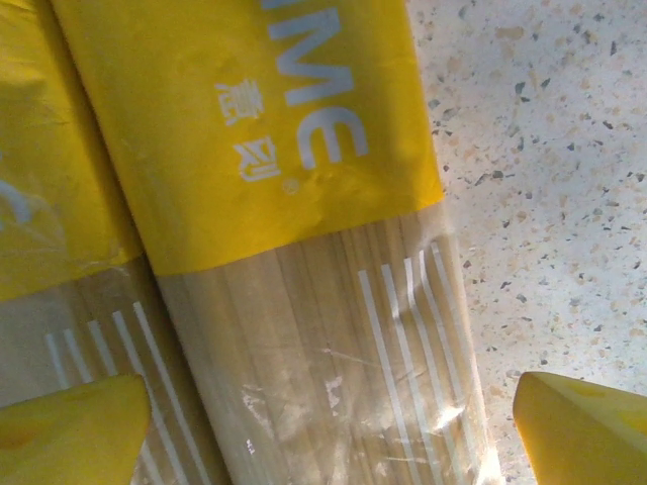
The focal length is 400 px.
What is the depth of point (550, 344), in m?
0.13
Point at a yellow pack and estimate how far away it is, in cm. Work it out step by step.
Pixel: (286, 110)
Opposite edges: (106, 139), (419, 76)
Size in pixels = √((419 − 106)² + (139 − 76)²) = 319 px
Real size ≈ 7.3 cm
Depth = focal length × real size ÷ size in pixels = 400 × 7.3 ÷ 319 = 9.2 cm
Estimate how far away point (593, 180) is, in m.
0.12
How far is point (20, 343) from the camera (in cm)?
9.2
